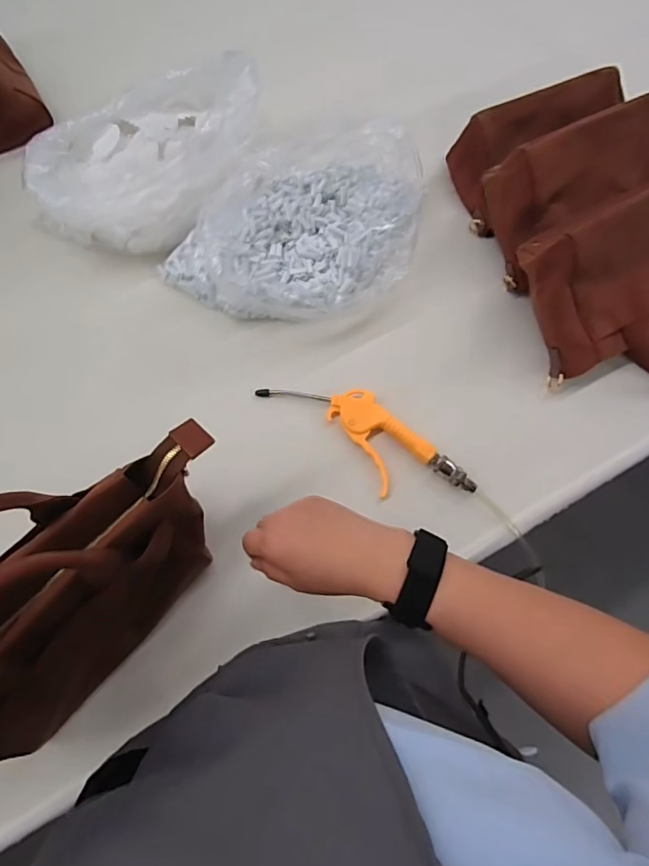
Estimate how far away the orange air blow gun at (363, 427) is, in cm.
57.5
